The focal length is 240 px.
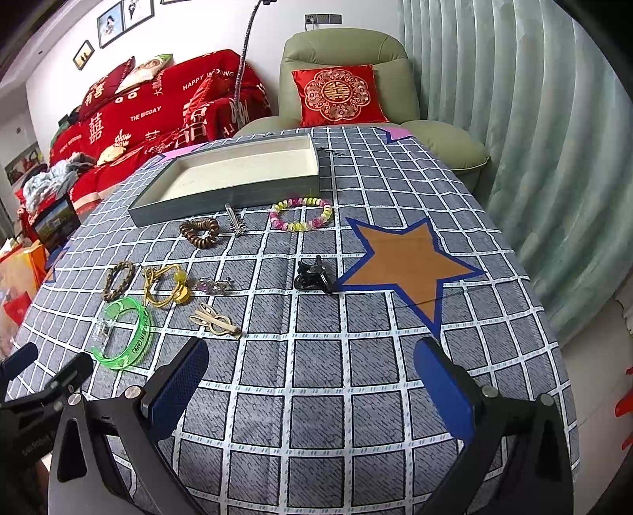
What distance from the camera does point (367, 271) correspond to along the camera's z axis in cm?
22.0

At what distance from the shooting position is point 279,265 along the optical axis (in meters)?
0.230

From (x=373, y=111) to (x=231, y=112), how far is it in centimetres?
65.8

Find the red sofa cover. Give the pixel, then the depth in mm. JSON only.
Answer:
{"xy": [158, 111], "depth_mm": 1222}

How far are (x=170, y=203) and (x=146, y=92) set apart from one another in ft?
5.939

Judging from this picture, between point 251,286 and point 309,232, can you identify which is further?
point 309,232

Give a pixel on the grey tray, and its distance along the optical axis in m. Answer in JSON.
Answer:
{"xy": [234, 196], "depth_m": 0.292}

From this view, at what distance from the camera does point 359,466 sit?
0.372 feet

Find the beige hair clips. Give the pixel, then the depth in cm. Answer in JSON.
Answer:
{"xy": [216, 322], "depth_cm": 18.9}

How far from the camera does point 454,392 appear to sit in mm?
65

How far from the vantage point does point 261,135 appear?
1.823 feet

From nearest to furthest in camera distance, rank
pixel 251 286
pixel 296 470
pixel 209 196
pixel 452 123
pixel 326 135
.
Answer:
pixel 296 470
pixel 251 286
pixel 209 196
pixel 326 135
pixel 452 123

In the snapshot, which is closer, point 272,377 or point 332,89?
point 272,377

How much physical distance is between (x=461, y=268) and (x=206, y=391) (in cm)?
25.6

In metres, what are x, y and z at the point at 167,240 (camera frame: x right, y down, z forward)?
(-0.186, -0.040, 0.277)

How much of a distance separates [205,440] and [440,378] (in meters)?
0.150

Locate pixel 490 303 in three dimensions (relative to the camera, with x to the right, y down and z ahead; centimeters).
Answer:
(17.1, 3.0, 18.4)

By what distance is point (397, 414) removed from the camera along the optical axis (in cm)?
13.4

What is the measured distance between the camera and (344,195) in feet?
1.025

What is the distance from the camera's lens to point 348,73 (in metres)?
0.891
